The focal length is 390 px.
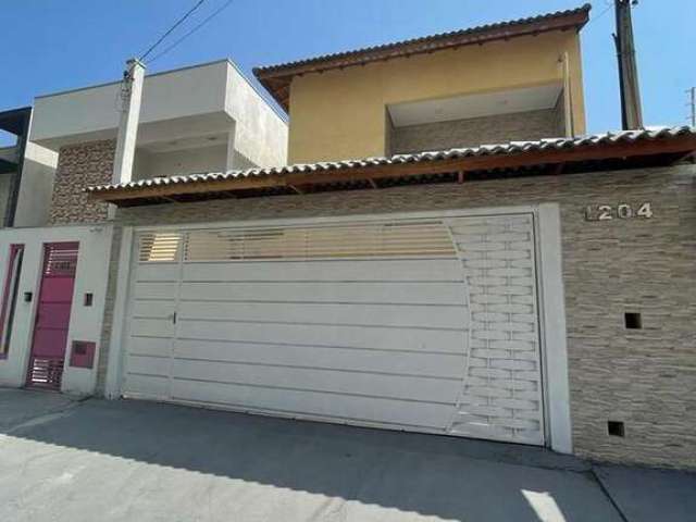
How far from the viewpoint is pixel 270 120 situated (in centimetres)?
1499

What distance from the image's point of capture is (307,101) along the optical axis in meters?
10.7

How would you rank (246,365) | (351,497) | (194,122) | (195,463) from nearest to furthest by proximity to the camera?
(351,497)
(195,463)
(246,365)
(194,122)

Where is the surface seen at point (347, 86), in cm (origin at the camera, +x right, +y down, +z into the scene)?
(-1, -459, 1037)

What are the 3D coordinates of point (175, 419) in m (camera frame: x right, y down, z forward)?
(-2.84, 2.61, 6.49)

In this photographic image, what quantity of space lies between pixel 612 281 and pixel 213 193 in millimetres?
6552

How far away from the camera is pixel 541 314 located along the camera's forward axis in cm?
559

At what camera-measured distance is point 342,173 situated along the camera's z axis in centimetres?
596

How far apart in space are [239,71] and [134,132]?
4.79 meters

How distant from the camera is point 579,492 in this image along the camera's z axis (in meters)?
4.31

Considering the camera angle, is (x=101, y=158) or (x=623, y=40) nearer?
(x=623, y=40)

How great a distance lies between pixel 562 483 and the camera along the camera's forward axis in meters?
4.50

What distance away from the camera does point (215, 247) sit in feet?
24.8

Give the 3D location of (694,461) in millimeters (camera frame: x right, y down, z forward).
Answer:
(4236, 2454, 4816)

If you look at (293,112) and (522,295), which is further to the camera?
(293,112)

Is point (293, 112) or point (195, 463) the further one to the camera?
point (293, 112)

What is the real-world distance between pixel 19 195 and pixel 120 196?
1117 centimetres

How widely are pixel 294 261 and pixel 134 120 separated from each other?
603 cm

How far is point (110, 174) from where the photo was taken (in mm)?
14328

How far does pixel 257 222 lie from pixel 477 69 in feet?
21.0

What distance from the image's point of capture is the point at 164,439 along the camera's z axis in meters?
5.66

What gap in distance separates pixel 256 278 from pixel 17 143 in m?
14.7

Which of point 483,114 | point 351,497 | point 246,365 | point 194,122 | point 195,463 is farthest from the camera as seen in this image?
point 194,122
